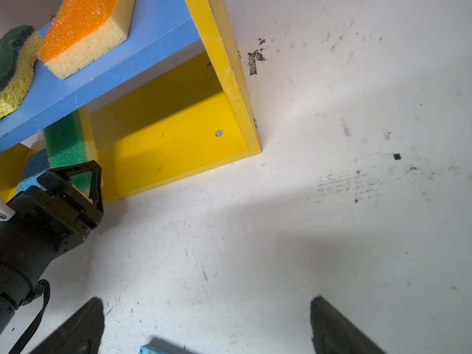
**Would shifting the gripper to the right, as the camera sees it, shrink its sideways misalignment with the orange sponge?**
No

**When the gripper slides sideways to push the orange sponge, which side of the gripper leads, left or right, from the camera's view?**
Left

